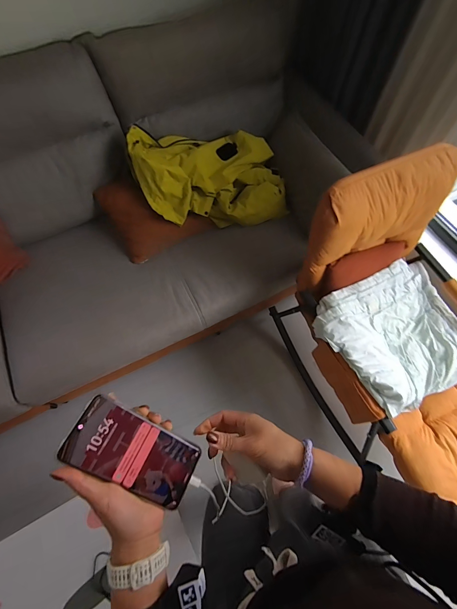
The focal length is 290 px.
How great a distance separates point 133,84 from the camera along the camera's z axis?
108.1cm

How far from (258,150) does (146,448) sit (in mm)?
1242

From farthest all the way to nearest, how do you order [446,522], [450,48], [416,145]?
[416,145], [450,48], [446,522]

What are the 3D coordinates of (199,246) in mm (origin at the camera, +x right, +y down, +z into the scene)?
(-123, -247, 1254)

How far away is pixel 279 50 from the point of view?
3.911 ft

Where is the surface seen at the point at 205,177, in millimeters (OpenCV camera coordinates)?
(-96, -525, 1204)

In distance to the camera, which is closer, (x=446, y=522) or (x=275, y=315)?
(x=446, y=522)

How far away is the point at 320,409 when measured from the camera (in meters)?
1.333

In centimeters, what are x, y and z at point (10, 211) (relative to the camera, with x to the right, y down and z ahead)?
(-85.6, -36.5, 114.5)

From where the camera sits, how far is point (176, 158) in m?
1.172

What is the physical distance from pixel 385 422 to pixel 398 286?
0.487 metres

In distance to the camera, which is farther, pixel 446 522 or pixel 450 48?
pixel 450 48

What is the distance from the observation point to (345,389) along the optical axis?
103.3 cm

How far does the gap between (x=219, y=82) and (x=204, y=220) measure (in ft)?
1.830

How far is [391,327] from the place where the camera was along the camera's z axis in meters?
1.061

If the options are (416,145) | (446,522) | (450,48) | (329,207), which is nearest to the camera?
(446,522)

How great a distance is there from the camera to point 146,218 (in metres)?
1.181

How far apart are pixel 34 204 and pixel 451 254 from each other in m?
1.915

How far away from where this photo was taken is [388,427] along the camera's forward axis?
88.4 cm

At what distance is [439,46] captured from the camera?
3.175 ft

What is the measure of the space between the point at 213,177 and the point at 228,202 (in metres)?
0.119

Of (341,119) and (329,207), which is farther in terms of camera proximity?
(341,119)

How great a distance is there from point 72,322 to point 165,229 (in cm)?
52.7
